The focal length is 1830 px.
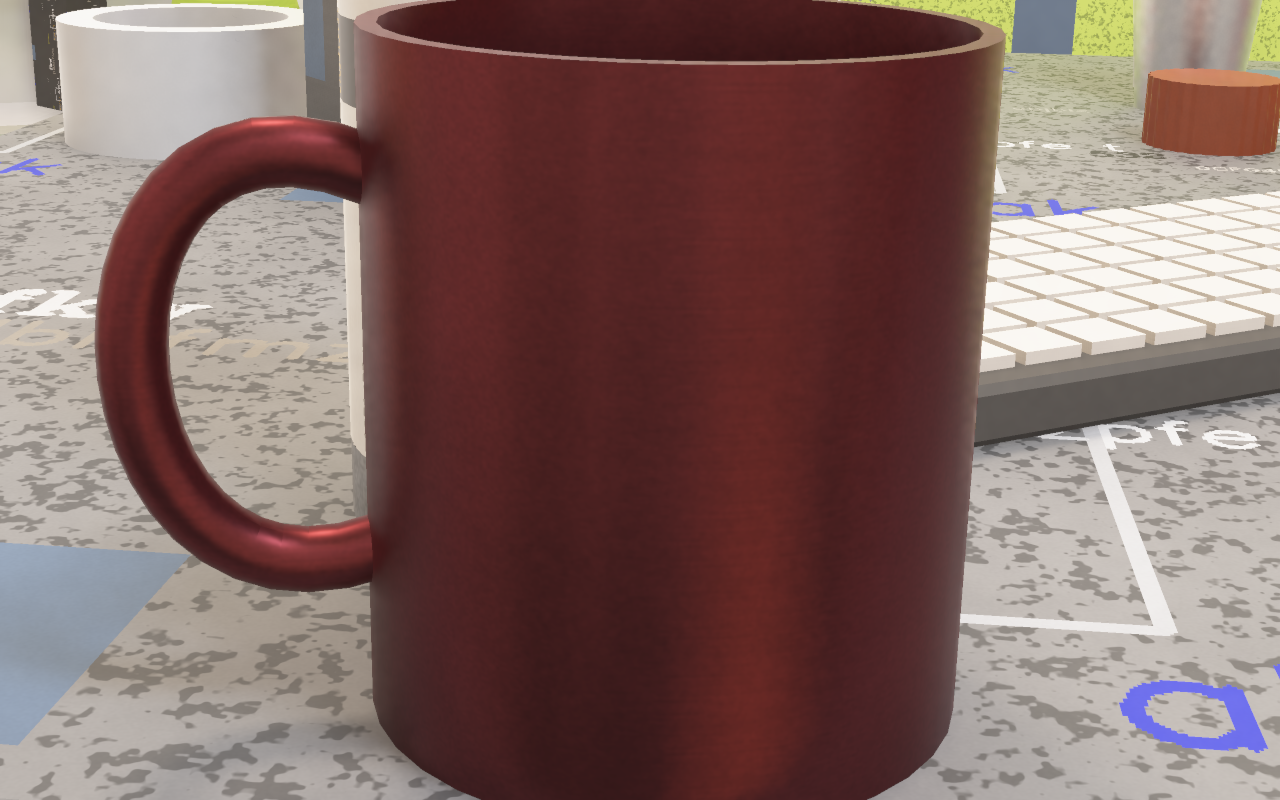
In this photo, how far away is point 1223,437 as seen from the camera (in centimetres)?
40.3

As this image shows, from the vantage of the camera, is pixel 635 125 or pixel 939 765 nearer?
pixel 635 125

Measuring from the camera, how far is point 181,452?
0.257m

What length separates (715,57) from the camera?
0.296 metres

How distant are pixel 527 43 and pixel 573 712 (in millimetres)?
110

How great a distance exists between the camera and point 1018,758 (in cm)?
26.4

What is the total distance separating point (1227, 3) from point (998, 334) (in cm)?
47.4

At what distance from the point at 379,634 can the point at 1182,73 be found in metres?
0.598

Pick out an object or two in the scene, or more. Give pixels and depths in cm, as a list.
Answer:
- mug [626,384]: 22.4 cm
- cap [1212,112]: 74.0 cm

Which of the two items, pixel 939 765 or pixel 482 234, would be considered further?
pixel 939 765

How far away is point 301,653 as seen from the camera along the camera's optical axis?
29.2 centimetres

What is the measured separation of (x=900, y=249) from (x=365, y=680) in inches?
4.41

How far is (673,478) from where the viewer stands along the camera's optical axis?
22.7cm

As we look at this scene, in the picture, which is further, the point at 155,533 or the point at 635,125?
the point at 155,533

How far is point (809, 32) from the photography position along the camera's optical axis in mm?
289

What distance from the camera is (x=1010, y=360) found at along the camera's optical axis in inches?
15.83

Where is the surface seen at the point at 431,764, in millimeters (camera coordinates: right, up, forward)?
(-29, -51, 255)

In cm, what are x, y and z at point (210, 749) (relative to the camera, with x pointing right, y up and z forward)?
(-6.1, -5.0, 26.2)
